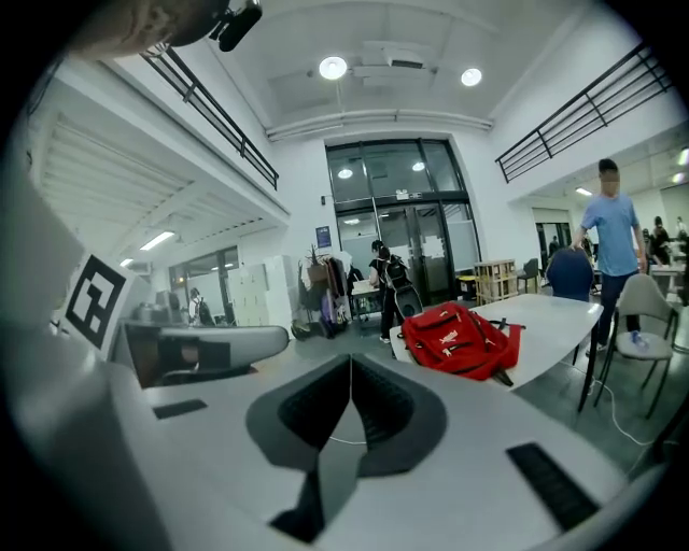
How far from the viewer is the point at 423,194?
3.461 m

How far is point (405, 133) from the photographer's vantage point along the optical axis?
10.837ft

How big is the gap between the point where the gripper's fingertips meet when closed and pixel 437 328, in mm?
648

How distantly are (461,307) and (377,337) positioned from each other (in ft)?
6.554

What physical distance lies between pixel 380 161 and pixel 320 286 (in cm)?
344.9

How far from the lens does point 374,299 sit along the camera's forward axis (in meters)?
2.723

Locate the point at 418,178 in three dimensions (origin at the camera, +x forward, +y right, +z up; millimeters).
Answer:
(3616, 1736, 2488)

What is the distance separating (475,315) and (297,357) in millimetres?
2305

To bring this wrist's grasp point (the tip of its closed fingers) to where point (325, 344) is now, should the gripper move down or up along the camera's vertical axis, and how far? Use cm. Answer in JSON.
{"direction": "down", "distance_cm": 106.8}

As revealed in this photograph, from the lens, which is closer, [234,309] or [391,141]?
[234,309]

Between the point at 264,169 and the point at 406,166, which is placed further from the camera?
the point at 406,166

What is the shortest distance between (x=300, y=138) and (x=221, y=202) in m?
2.579

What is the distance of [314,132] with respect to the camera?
323.1 centimetres

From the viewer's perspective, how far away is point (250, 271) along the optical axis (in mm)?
2955

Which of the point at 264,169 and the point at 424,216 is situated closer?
the point at 264,169

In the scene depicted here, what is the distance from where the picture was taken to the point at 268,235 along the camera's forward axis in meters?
3.319

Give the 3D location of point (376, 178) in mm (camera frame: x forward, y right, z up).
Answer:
(3623, 641, 2394)

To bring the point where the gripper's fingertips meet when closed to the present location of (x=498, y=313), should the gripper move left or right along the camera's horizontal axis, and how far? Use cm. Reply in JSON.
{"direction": "right", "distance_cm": 84.8}

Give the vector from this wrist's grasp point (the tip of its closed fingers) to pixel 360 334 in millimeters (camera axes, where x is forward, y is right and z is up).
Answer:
(2599, 179, -956)

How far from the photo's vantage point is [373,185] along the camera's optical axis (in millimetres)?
3621

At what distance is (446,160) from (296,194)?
409.8cm

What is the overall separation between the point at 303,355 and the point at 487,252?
14.559 feet

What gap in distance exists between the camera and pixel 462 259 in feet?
11.707

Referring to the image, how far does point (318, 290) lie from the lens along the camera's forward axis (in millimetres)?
2821

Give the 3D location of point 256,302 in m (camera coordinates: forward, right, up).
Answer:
(2.946, -1.847, -0.543)
